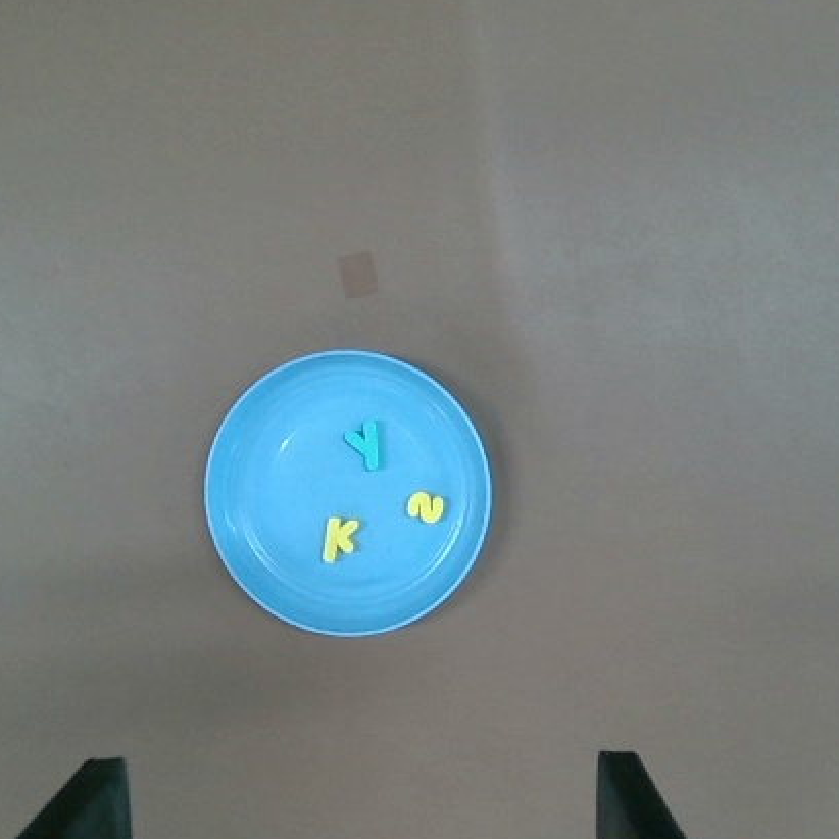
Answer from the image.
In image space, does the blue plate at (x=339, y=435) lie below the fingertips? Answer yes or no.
No.
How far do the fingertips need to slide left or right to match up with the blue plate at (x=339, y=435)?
Probably 4.5 centimetres left.
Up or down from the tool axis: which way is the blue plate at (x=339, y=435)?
It's up in the gripper's frame.
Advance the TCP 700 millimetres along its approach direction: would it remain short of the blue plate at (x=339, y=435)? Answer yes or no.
no
